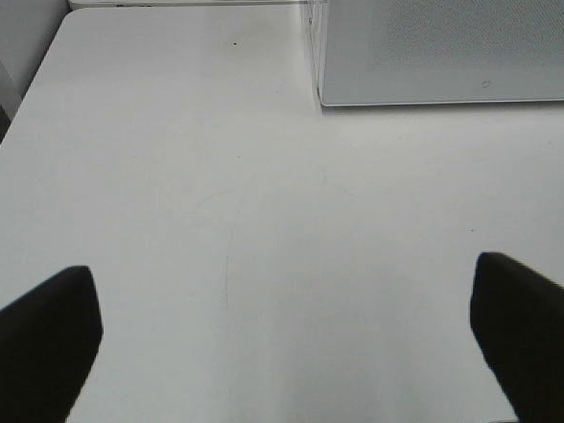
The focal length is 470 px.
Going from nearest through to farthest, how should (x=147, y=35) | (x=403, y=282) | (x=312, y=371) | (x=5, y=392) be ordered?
1. (x=5, y=392)
2. (x=312, y=371)
3. (x=403, y=282)
4. (x=147, y=35)

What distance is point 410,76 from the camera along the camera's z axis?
19.56 inches

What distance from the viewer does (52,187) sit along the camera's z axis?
474mm

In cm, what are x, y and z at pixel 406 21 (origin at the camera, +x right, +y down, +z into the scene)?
(11.8, -18.1, 44.3)

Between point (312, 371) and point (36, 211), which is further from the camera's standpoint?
point (36, 211)

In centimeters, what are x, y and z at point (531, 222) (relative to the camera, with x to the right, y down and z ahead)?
(23.4, 1.0, 44.5)

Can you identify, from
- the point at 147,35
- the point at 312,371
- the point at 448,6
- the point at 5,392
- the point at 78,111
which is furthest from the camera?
the point at 147,35

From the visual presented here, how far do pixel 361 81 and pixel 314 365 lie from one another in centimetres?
29.3

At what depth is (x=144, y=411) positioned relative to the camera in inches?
13.59

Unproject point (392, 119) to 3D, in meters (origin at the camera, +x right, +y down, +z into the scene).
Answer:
(0.126, -0.105, 0.533)

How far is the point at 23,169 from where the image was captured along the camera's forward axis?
1.607 feet

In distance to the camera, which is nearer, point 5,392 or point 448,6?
point 5,392

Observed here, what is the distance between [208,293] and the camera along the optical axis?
0.401 metres

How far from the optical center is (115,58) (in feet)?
1.989

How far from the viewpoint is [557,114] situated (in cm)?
53.6

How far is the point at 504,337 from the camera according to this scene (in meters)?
0.109

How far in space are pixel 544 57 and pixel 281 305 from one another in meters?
0.372

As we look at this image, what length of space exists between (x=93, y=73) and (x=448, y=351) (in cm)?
50.6

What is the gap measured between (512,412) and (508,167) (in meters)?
0.246

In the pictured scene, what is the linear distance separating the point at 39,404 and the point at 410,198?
40.8 centimetres

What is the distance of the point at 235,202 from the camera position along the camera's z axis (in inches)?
18.14

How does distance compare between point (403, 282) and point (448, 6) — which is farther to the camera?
point (448, 6)

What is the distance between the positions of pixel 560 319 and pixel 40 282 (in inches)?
16.20
